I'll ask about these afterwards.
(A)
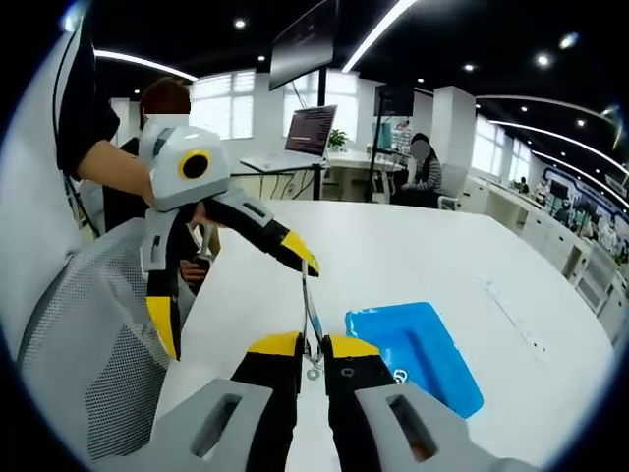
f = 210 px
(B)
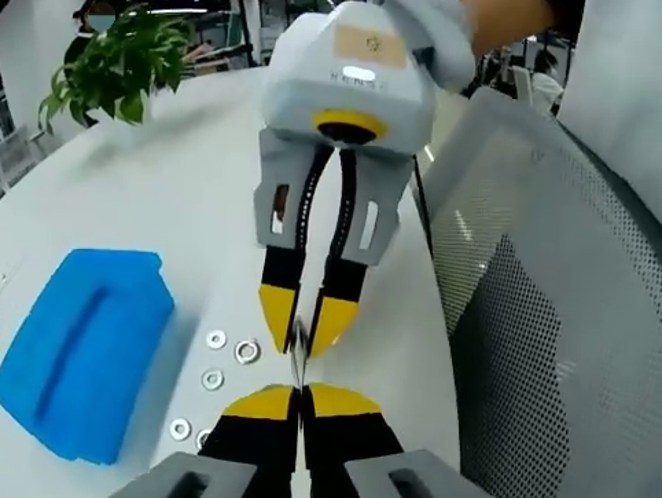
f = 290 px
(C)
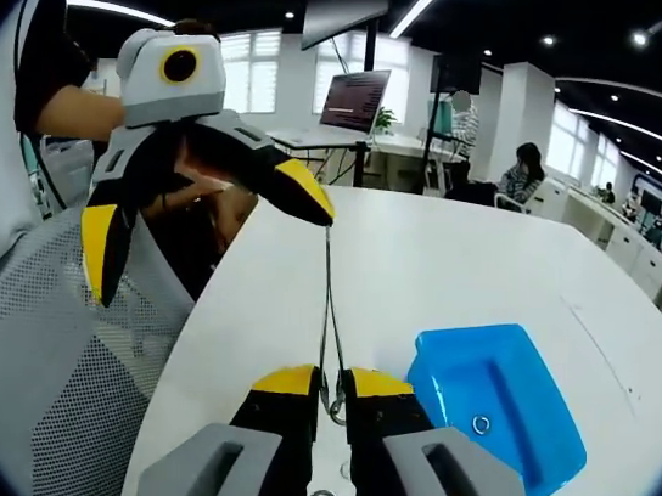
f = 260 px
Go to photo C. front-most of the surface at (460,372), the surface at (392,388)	surface at (392,388)
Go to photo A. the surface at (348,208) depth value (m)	0.683
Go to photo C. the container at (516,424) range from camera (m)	0.145
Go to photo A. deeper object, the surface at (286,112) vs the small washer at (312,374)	surface at (286,112)
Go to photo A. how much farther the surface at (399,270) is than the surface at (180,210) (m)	0.233
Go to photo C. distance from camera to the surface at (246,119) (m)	4.013
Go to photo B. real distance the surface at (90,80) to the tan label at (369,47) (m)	0.652
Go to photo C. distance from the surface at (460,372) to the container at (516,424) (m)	0.085
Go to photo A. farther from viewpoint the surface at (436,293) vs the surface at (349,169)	surface at (349,169)
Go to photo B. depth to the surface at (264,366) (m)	0.188
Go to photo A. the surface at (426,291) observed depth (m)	0.338
